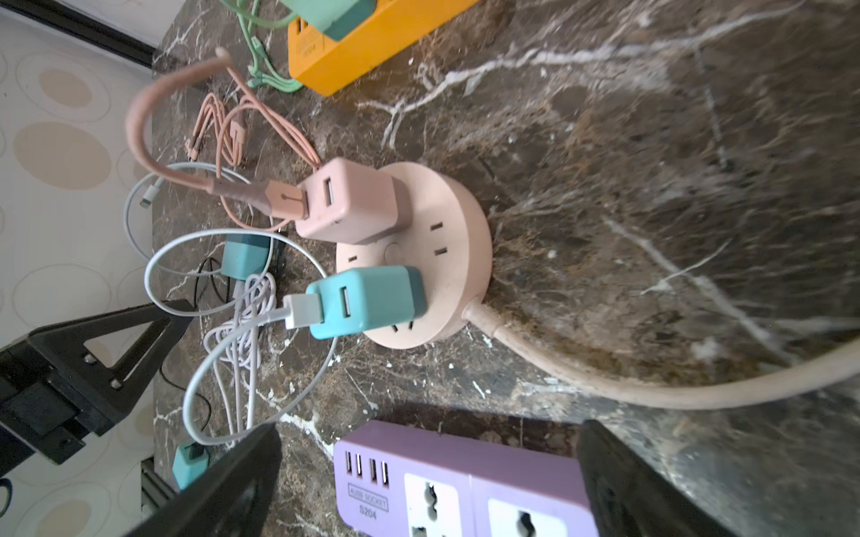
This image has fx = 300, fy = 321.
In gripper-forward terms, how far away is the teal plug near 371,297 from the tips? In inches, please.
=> 1.9 inches
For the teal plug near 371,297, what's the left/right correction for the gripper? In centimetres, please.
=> 2.3 centimetres to the left
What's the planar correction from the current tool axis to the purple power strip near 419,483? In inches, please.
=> 0.2 inches to the left; 3.2 inches down
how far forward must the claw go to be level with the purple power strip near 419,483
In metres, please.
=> 0.031 metres
